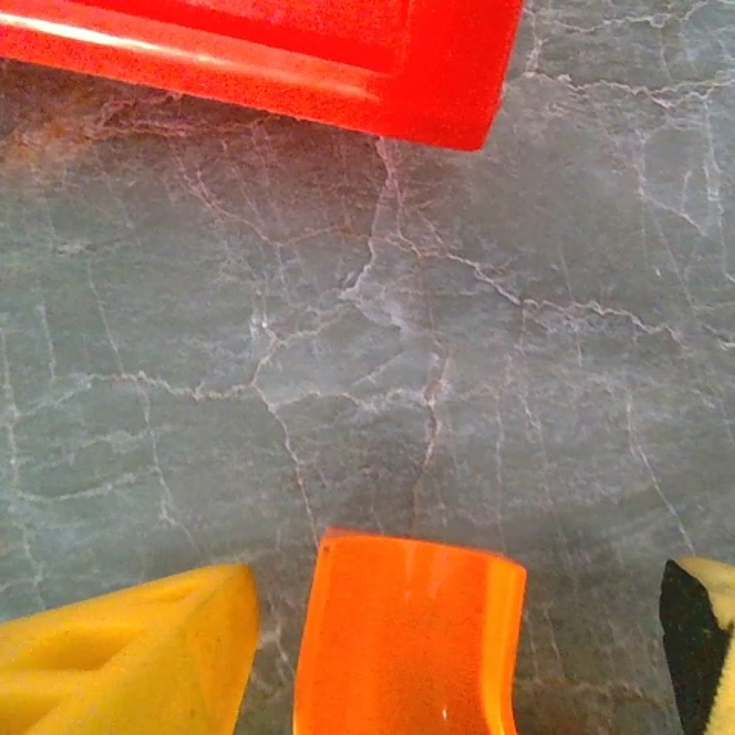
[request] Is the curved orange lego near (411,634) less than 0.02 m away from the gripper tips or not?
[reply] Yes
